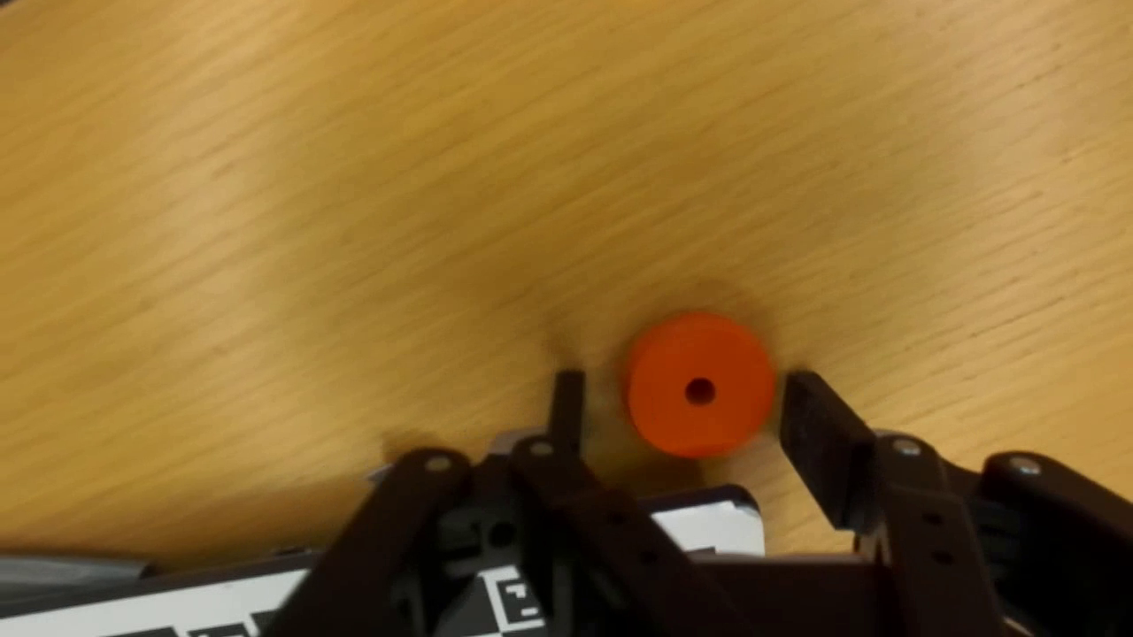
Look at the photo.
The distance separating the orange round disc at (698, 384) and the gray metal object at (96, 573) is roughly 169 millimeters.
